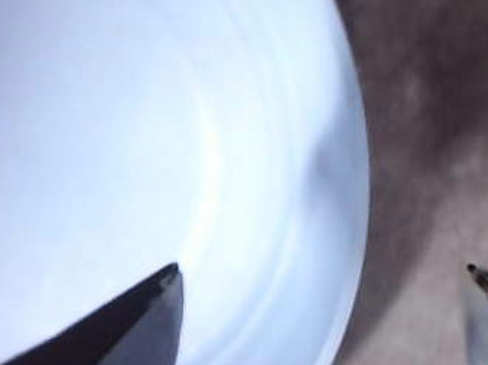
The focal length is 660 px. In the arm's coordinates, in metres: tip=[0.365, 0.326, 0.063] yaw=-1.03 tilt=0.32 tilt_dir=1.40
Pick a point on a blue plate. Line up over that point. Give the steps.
Blue plate: at (37, 95)
Where the gripper would land: (360, 272)
Gap right in the picture ≈ -0.092 m
Gap up in the picture ≈ 0.034 m
Picture right, in the arm's axes = (cos(yaw), sin(yaw)) = (cos(-1.03), sin(-1.03)) = (0.515, -0.857)
Picture up, in the arm's axes = (-sin(yaw), cos(yaw)) = (0.857, 0.515)
Move = gap right * picture right + gap up * picture up = -0.092 * (0.515, -0.857) + 0.034 * (0.857, 0.515) = (-0.018, 0.096) m
Goal = tip + move = (0.365, 0.326) + (-0.018, 0.096) = (0.347, 0.422) m
Length of the move = sqrt((-0.018)^2 + 0.096^2) = 0.098 m
Already lined up (within 0.02 m)? 0.098 >= 0.02, so no
